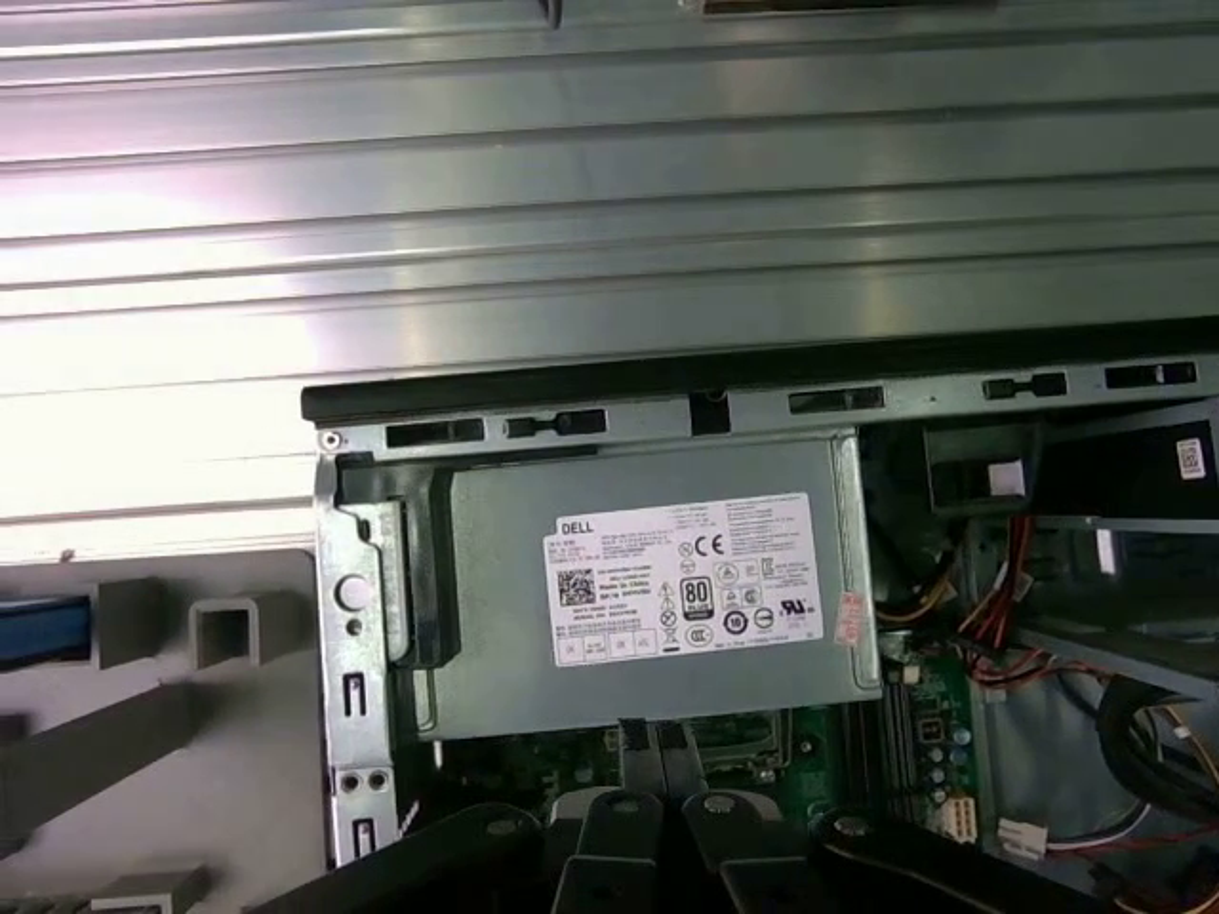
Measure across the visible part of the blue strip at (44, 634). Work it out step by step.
Real span ≈ 2.2 cm
Opposite edges: (43, 600), (46, 655)
Apparent span = √((46 − 43)² + (655 − 600)²) = 55 px
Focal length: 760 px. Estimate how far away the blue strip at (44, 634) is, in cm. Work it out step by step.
Distance from the camera = focal length × real span ÷ apparent span = 760 × 2.2 ÷ 55 = 30.4 cm
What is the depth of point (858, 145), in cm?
39.0
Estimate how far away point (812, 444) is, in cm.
21.9
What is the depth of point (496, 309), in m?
0.38
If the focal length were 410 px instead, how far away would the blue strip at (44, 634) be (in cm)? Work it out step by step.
Distance from the camera = focal length × real span ÷ apparent span = 410 × 2.2 ÷ 55 = 16.4 cm
